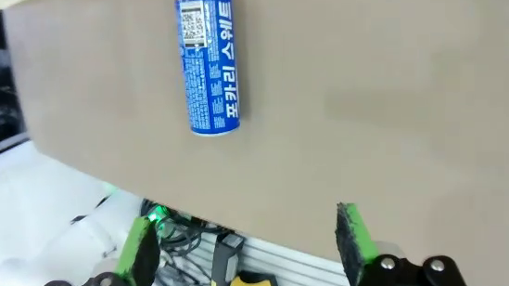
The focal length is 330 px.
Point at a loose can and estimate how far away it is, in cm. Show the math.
Position in the image: (208, 62)
Edge pixels: (182, 66), (237, 62)
Apparent size = sqrt((237 - 182)^2 + (66 - 62)^2) = 55 px
Physical size: about 5.3 cm
Depth = focal length * physical size / apparent size = 330 * 5.3 / 55 = 31.8 cm
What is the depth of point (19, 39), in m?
0.561
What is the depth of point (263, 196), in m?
0.388
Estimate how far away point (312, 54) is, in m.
0.298
